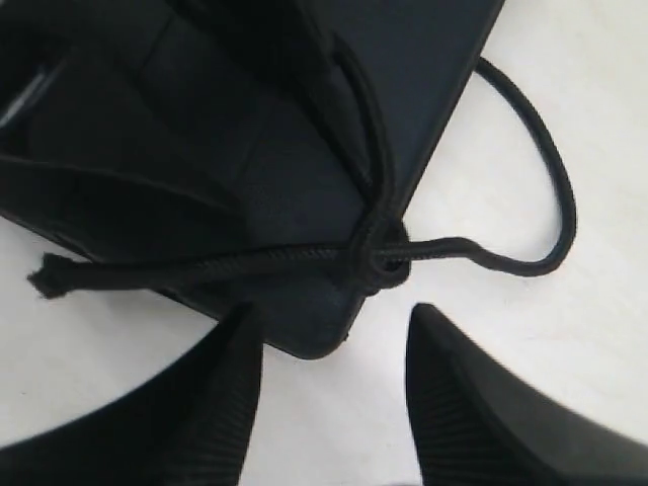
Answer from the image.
Prompt: depth from camera for point (407, 37)
Measure in inches.
Response: about 8.1 inches

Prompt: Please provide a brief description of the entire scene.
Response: A dark, flat object with a rounded corner rests on a pale surface, with a black cord looped and knotted across it. Other dark, blurred shapes lie at the upper left. The two dark fingers of the gripper extend into view from the bottom edge.

Prompt: Need depth of point (325, 282) from the camera. Measure in inches.
Response: about 7.6 inches

Prompt: For the log: distance between point (454, 201) and point (557, 63), in inches?
Response: about 3.9 inches

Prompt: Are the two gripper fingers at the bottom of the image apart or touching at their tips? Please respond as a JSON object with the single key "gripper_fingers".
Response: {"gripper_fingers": "apart"}

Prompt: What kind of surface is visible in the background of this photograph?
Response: The background is a plain, pale, off-white surface.

